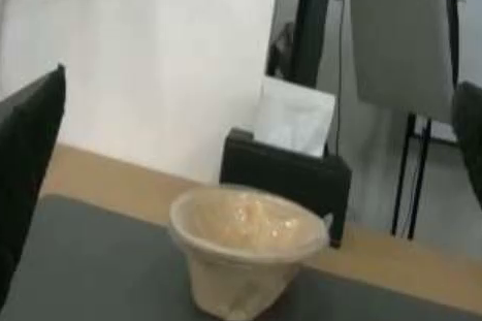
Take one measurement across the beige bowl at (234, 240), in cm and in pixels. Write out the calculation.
Physical span: about 13.2 cm
Opposite edges: (184, 193), (285, 287)
Apparent span = sqrt((285 - 184)^2 + (287 - 193)^2) = 138 px
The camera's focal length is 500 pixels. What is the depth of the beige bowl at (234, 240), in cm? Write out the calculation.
Depth = focal length * physical span / apparent span = 500 * 13.2 / 138 = 47.8 cm
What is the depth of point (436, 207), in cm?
294.2
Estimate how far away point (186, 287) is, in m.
0.523
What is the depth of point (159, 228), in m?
0.659
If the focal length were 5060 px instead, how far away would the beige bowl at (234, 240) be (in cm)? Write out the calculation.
Depth = focal length * physical span / apparent span = 5060 * 13.2 / 138 = 484.0 cm
